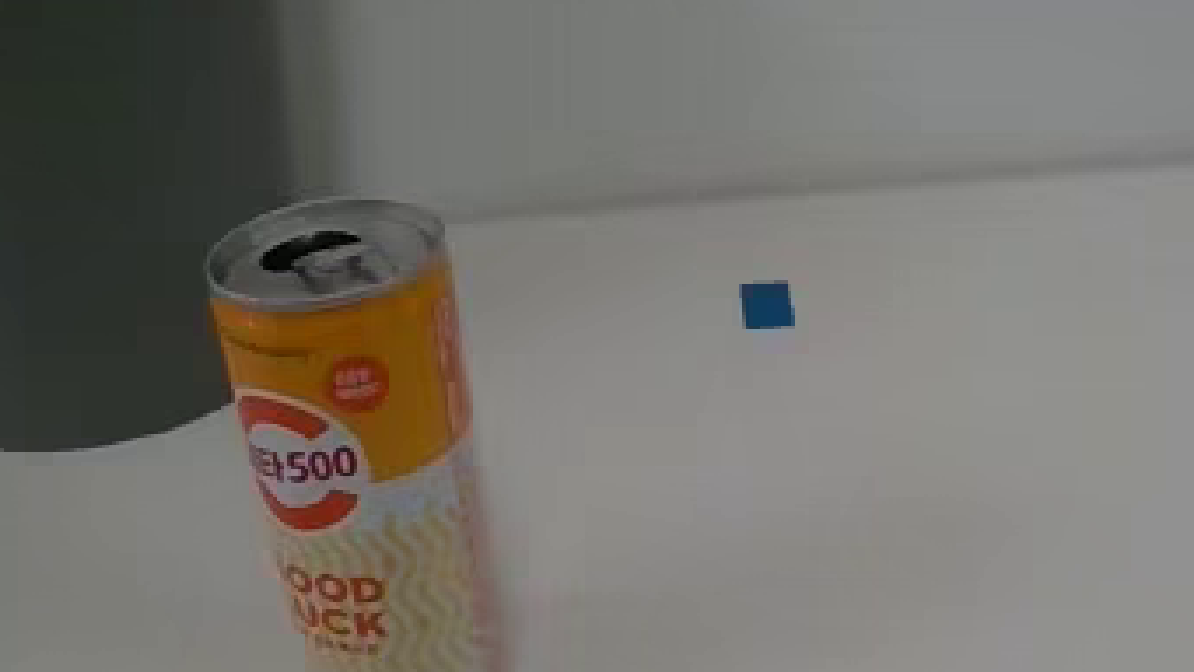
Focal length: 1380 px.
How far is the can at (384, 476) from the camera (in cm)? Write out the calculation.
Actual span ≈ 4.8 cm
Edges: (260, 502), (469, 460)
Apparent span = √((469 − 260)² + (502 − 460)²) = 213 px
Distance from the camera = focal length × actual span / apparent span = 1380 × 4.8 / 213 = 31.1 cm
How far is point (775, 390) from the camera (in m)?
0.478
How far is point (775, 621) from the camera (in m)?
0.377
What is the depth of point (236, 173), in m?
0.480
